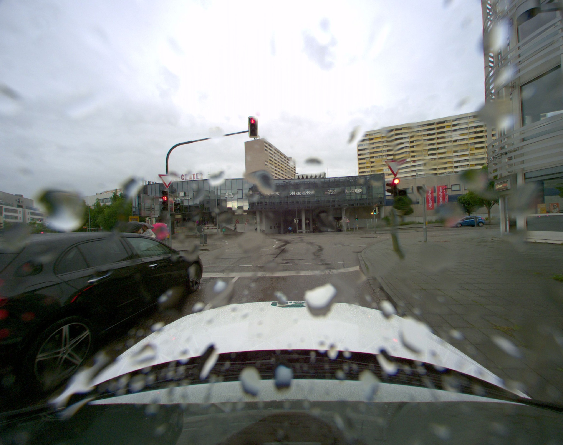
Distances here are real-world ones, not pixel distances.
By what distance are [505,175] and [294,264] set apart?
41.2 feet

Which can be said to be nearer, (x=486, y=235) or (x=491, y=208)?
(x=486, y=235)

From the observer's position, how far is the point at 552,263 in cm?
540

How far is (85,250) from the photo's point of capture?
2499 millimetres

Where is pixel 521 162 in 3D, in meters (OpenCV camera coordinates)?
(11.03, -2.69, 9.84)

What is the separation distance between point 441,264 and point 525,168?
27.6 ft

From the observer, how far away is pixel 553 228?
884cm

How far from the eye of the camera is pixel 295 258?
27.1ft

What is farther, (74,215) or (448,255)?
(74,215)

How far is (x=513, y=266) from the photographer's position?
5.22 metres

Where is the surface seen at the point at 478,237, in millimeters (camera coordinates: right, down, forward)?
(11594, 985, 12649)

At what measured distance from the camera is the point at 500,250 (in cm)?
765

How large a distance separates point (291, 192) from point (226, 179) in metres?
15.0

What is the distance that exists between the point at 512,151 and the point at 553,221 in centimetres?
355

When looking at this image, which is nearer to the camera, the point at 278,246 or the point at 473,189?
the point at 278,246

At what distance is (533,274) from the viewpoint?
14.8ft

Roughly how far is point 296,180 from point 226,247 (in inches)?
1503

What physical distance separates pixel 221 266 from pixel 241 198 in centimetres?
4079

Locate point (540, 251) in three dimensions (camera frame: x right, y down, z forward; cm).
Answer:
(867, 101, 715)

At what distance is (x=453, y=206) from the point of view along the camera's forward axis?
4893 cm

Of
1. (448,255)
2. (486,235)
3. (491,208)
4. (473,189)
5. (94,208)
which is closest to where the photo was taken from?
(448,255)

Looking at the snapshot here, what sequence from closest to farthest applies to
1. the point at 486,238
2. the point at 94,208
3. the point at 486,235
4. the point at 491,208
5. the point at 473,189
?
1. the point at 486,238
2. the point at 486,235
3. the point at 473,189
4. the point at 491,208
5. the point at 94,208

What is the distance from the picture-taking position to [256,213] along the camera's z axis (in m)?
50.8
